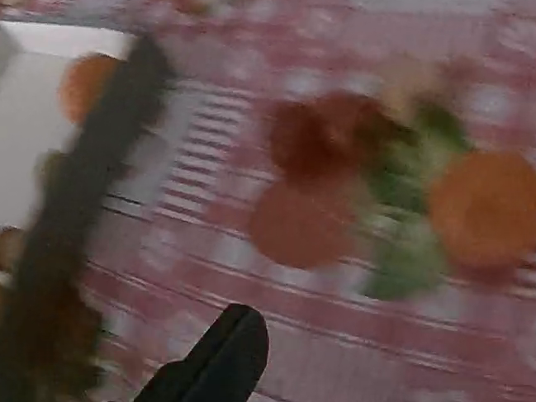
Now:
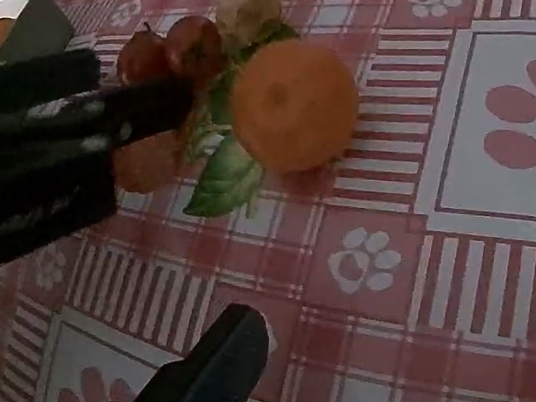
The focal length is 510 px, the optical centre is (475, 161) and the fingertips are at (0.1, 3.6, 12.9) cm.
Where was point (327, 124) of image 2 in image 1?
[534, 233]
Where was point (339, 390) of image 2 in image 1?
out of view
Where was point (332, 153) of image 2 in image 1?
[528, 254]
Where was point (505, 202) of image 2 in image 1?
out of view
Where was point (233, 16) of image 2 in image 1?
[400, 101]
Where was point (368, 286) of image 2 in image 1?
out of view
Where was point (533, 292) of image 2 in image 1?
out of view
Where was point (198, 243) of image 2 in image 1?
[381, 324]
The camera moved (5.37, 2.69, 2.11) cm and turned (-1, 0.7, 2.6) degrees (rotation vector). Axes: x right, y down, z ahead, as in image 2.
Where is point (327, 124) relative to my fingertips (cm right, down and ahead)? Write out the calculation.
Same point in image 1: (534, 233)
Lens distortion: small
With the camera's turn undone = (534, 233) rotated by (1, -0.7, -2.6) degrees = (531, 221)
Parallax in x = 531 - 327 = 204 px
Pixels from centre = 531 - 475 = 56 px
Depth = (focal length × move right - pixels from centre × move ahead) / parallax = (510 × 5.37 - 56 × 2.11) / 204 = (2738.7 - 118.16) / 204 = 2620.54 / 204 = 12.8 cm
Right of the camera = (x - centre x) × depth / focal length = (327 - 475) × 12.8 / 510 = -3.7 cm
Down from the camera = (y - centre y) × depth / focal length = (124 - 161) × 12.8 / 510 = -0.9 cm
Offset = (right, down, depth) - fingertips = (-3.7, -0.9, 12.8) - (0.1, 3.6, 12.9) = (-3.8, -4.5, -0.1) cm
Is that point where the fingertips would close? no
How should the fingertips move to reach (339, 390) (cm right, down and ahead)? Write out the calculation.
Same point in image 1: out of view, so can't triangulate
Depth by eye ≈ 11.3 cm
Right of the camera ≈ -3.4 cm
Down from the camera ≈ 5.6 cm
Offset = (right, down, depth) - fingertips = (-3.4, 5.6, 11.3) - (0.1, 3.6, 12.9) = (-3.5, 2.0, -1.6) cm
Is that point where the fingertips would close? maybe
